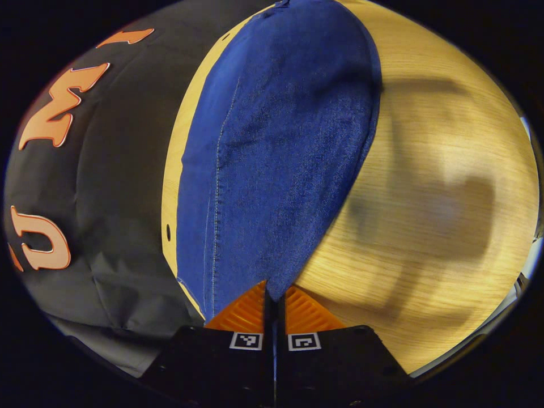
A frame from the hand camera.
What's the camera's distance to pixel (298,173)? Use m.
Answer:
The camera is 0.124 metres from pixel (298,173).
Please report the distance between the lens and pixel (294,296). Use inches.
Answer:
I'd say 4.3 inches.
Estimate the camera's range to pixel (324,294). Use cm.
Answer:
Pixel (324,294) sits about 10.9 centimetres away.
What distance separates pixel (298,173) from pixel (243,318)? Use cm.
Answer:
Around 11.2 centimetres, point to point.
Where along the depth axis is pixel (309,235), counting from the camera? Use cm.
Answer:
It's 11.7 centimetres away.
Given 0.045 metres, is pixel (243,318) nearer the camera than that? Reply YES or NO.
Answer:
NO
